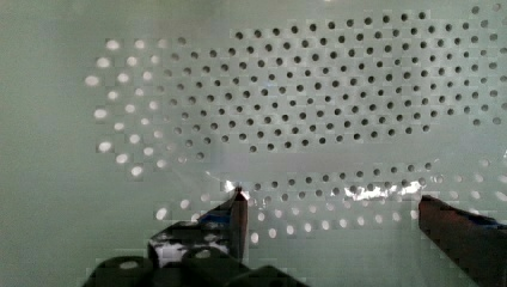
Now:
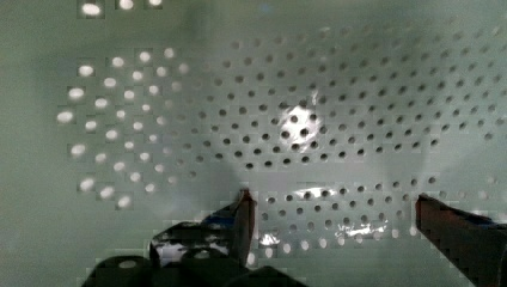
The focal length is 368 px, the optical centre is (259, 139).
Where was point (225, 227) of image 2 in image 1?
on the gripper
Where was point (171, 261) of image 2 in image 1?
on the gripper
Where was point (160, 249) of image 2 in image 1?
on the gripper
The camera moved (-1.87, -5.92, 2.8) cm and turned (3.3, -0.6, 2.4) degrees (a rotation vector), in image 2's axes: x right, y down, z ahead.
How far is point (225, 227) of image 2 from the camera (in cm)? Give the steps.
Match in image 1: it moves with the camera, so can't triangulate
Depth by eye ≈ 12.2 cm
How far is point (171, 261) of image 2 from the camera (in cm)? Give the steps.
Match in image 1: it moves with the camera, so can't triangulate
Depth by eye ≈ 10.5 cm
